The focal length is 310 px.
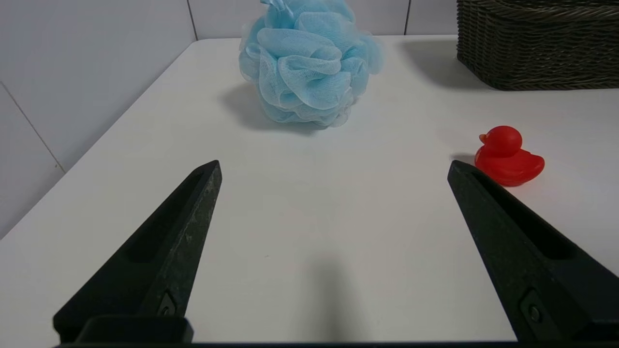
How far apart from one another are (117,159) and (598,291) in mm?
359

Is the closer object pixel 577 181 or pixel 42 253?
pixel 42 253

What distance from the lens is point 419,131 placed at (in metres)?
0.337

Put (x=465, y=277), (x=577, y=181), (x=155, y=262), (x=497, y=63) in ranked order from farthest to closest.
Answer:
1. (x=497, y=63)
2. (x=577, y=181)
3. (x=465, y=277)
4. (x=155, y=262)

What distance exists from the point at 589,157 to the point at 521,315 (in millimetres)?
309

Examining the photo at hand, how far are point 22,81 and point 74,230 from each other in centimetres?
13.9

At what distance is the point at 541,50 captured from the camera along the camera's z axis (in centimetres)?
34.5

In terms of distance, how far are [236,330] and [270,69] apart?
219 millimetres

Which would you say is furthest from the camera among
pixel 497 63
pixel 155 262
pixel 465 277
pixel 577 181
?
pixel 497 63

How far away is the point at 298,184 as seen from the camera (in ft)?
0.923

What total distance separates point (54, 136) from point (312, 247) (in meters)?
0.271

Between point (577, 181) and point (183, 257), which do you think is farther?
point (577, 181)

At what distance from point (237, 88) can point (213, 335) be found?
0.330 metres

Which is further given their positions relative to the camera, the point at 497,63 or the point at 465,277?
the point at 497,63

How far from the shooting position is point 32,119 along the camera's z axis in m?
0.274

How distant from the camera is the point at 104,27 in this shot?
360mm

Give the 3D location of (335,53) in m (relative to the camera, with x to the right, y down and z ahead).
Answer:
(0.026, -0.108, 0.283)

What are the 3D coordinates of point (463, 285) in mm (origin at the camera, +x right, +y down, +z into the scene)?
(103, 75, 203)

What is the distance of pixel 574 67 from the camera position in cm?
36.3

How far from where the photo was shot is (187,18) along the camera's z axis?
0.573 meters

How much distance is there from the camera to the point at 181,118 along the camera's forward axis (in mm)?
377

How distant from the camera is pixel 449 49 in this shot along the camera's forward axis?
519 millimetres

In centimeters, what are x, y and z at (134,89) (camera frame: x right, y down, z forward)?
(-23.3, -11.1, 41.8)
